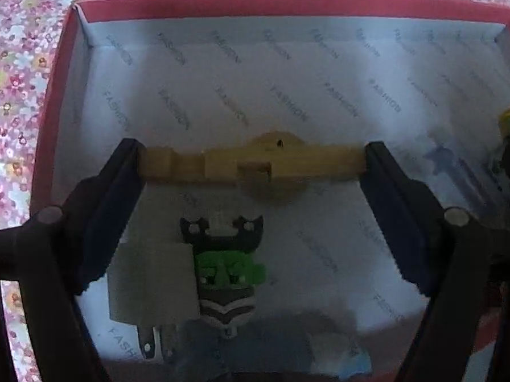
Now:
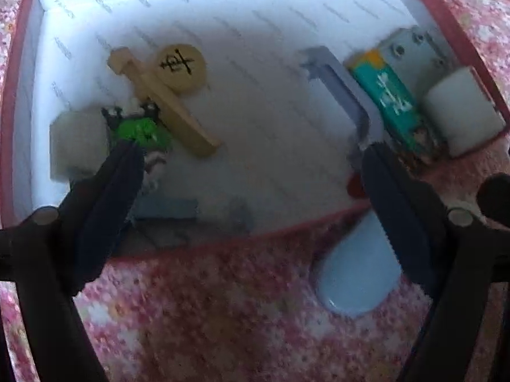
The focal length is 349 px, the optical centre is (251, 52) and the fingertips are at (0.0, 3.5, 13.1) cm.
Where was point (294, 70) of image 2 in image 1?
[417, 161]
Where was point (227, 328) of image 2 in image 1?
out of view
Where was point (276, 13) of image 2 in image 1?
[393, 83]
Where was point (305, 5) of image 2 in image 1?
[424, 74]
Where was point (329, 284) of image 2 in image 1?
out of view
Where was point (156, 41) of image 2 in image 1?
[247, 114]
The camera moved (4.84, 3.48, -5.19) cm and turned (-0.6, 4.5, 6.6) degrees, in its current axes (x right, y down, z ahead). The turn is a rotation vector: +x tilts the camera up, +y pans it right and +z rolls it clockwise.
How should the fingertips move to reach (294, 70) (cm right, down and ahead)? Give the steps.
Match in image 1: (417, 161)
Lens distortion: too large to triangulate
Depth ~ 21.2 cm
Right of the camera = (x - centre x) * depth / focal length = (294 - 251) * 21.2 / 349 = 2.6 cm
Down from the camera = (y - centre y) * depth / focal length = (70 - 52) * 21.2 / 349 = 1.1 cm
Offset = (right, down, depth) - fingertips = (2.6, 1.1, 21.2) - (0.0, 3.5, 13.1) = (2.6, -2.4, 8.1) cm
Between the fingers? no
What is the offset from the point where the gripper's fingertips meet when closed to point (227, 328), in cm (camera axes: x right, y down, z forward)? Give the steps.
Match in image 1: out of view, so can't triangulate
Depth ~ 12.4 cm
Right of the camera ~ -1.1 cm
Down from the camera ~ 12.8 cm
Offset = (right, down, depth) - fingertips = (-1.1, 12.8, 12.4) - (0.0, 3.5, 13.1) = (-1.1, 9.3, -0.7) cm
Between the fingers? no
